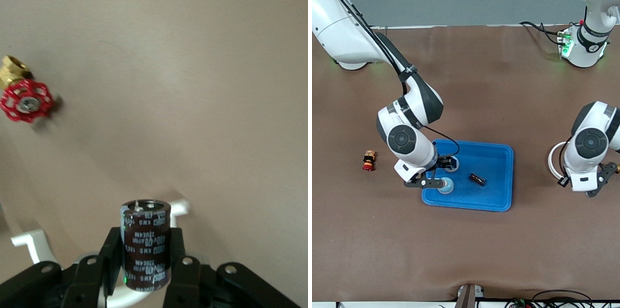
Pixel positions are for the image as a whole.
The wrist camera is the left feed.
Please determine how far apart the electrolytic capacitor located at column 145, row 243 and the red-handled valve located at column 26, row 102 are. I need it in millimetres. roughly 204 millimetres
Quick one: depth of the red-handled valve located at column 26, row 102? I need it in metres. Roughly 0.252 metres.
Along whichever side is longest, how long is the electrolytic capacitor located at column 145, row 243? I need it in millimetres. It's 50 millimetres long.
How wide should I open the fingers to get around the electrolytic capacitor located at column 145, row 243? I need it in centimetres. My estimate is 2.6 centimetres.
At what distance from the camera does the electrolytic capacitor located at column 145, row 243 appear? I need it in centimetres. The electrolytic capacitor located at column 145, row 243 sits about 13.1 centimetres away.
